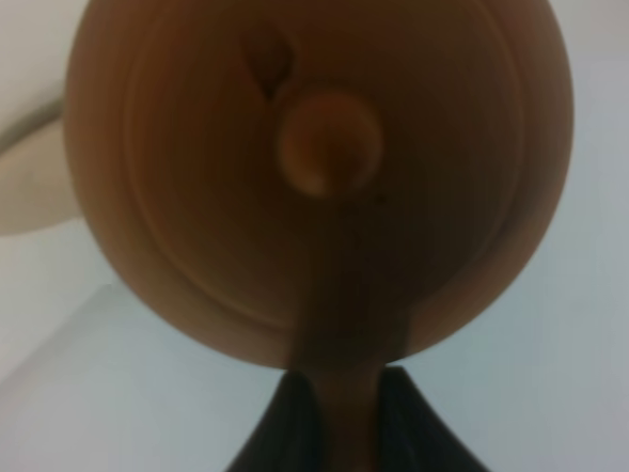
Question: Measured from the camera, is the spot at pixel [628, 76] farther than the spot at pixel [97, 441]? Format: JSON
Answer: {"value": false}

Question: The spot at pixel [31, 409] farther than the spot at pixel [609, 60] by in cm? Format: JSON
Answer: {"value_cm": 15.4}

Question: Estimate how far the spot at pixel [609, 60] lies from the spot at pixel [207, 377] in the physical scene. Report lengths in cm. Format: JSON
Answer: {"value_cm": 32.5}

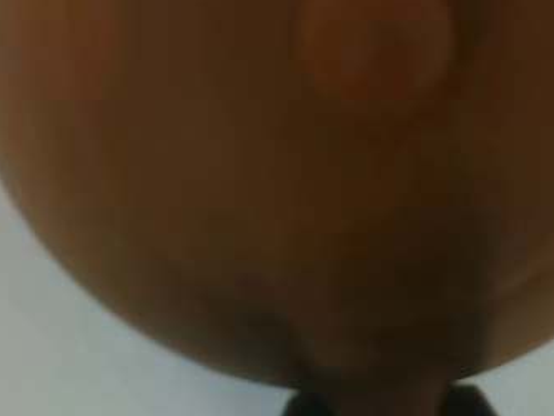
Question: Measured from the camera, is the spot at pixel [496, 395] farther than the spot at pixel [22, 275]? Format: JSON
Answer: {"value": true}

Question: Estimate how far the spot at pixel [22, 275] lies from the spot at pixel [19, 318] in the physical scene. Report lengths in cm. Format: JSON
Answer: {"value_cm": 1.0}

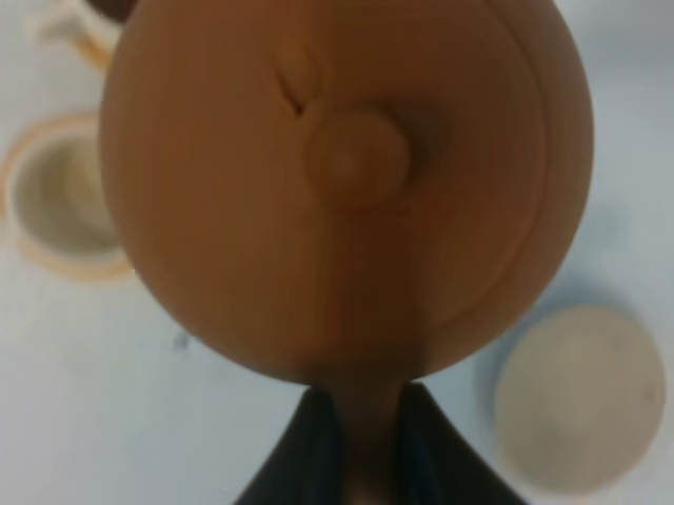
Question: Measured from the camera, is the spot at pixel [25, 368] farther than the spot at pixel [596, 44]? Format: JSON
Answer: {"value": false}

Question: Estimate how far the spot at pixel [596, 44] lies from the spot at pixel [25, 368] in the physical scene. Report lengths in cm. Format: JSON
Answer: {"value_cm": 32.7}

